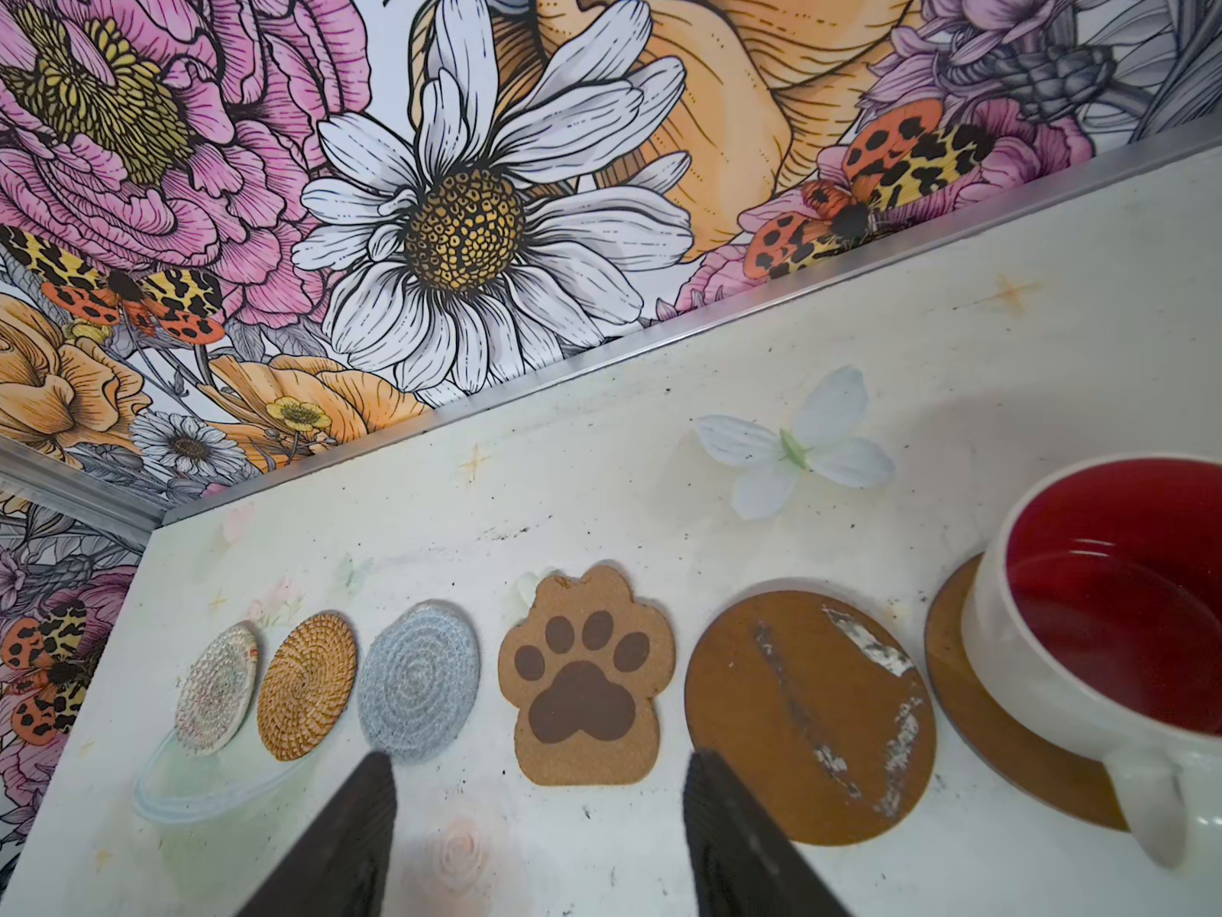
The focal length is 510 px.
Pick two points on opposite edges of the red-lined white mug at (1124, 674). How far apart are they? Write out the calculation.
Physical span: about 11.7 cm
Edge pixels: (1124, 455), (1124, 815)
Span in pixels = 815 - 455 = 360 px
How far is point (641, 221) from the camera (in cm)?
37.3
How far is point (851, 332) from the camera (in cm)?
34.0
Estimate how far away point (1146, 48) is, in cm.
28.8
